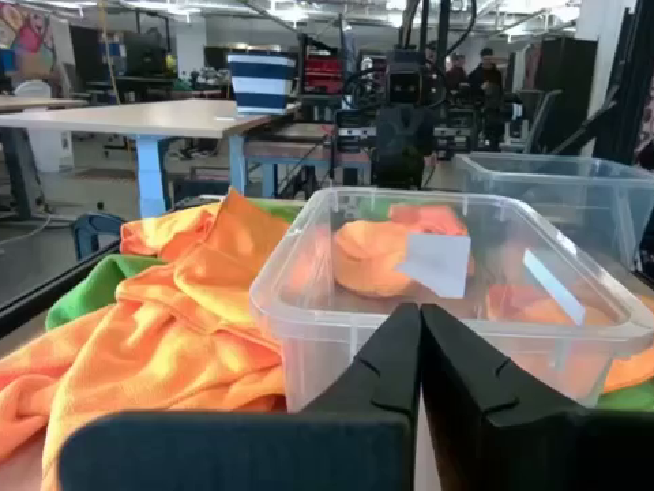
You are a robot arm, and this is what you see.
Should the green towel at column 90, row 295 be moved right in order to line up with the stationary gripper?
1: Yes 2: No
1
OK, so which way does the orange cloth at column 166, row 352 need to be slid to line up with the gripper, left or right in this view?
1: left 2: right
2
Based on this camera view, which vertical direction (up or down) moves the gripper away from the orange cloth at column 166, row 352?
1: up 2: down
1
